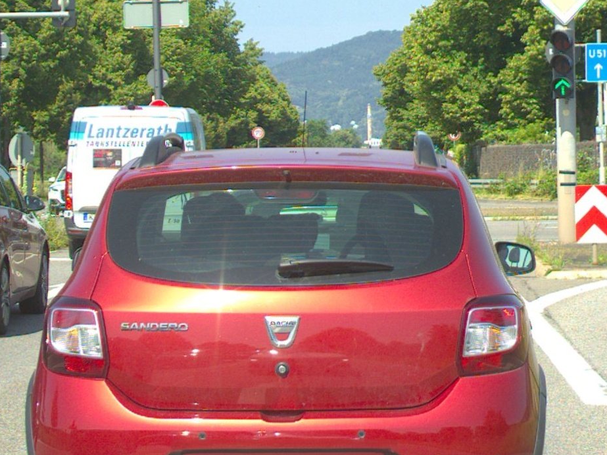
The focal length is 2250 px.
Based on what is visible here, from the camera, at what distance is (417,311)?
7.18 meters

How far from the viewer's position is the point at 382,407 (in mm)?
7072

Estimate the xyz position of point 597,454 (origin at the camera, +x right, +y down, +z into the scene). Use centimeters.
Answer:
(151, 115, 1152)

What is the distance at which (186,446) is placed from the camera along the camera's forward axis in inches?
279

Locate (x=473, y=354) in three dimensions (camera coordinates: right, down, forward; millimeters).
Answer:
(541, 404, 7178)

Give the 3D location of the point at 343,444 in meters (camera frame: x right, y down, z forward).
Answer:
(0.13, 0.69, 7.21)

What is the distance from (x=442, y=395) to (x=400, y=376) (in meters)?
0.15

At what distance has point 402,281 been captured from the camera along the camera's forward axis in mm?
7242

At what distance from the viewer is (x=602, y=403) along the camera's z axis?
13.8 meters

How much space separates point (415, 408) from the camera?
711 centimetres

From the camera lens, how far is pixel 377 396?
715cm

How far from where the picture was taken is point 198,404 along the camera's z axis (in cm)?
715

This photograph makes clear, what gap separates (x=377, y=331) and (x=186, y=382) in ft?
2.04

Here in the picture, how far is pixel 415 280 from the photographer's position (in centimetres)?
708
